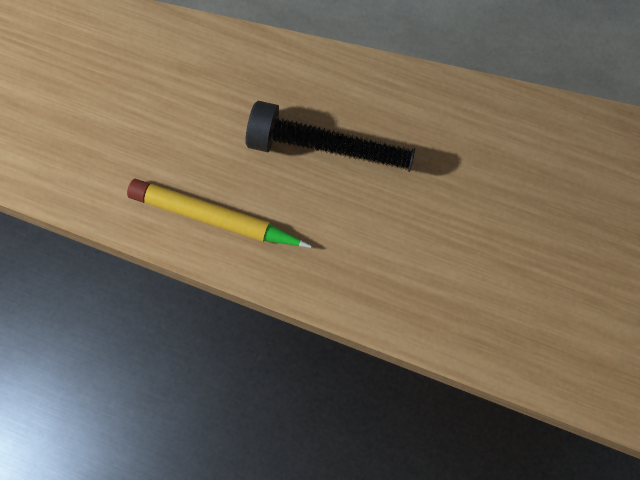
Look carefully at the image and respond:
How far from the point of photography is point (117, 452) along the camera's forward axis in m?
1.396

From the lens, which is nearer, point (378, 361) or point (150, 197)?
point (150, 197)

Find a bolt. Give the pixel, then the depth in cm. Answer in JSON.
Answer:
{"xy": [319, 139], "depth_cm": 61.5}

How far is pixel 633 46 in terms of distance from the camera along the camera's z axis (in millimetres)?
570

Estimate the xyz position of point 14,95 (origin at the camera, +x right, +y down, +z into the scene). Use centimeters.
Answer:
(-19.8, -9.4, 64.4)

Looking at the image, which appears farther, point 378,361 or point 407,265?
point 378,361

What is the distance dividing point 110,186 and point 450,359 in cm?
23.8

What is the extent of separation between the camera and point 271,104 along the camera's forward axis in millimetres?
616

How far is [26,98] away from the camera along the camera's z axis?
2.111 feet

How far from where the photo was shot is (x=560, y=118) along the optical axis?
639 mm

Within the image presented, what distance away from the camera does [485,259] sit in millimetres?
615

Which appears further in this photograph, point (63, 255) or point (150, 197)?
point (63, 255)

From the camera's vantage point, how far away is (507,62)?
24.64 inches

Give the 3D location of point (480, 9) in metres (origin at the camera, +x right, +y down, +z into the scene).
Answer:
(0.092, -0.133, 0.571)

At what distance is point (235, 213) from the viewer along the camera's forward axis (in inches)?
24.07

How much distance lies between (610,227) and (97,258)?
3.246 feet

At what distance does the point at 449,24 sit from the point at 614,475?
973mm

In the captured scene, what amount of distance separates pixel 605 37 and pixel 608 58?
0.083ft
